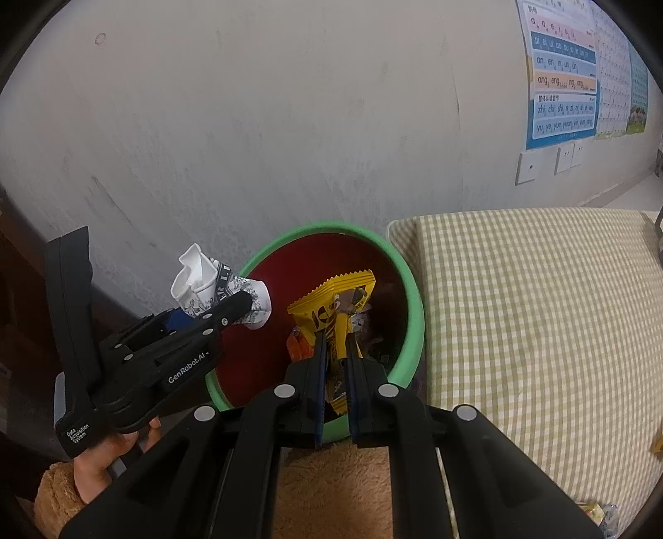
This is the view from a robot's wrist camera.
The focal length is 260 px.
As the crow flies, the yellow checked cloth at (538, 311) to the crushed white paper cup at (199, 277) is 31 cm.
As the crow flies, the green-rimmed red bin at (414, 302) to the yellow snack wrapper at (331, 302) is 10 cm.
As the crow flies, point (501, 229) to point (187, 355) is 32 cm.
